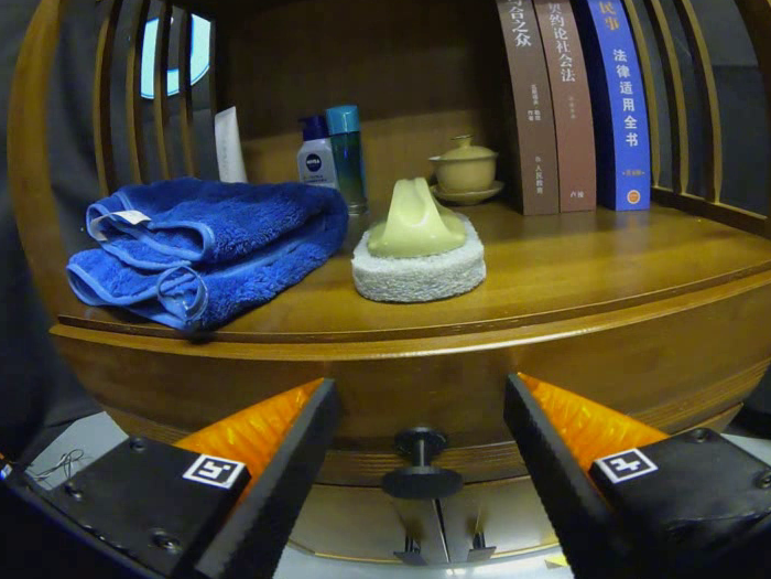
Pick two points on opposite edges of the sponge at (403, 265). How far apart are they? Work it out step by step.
Actual size ≈ 6.9 cm
Opposite edges: (354, 277), (482, 247)
Size in pixels = √((482 − 354)² + (277 − 247)²) = 131 px
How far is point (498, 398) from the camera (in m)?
0.14
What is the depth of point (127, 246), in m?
0.18
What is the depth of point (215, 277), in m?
0.17
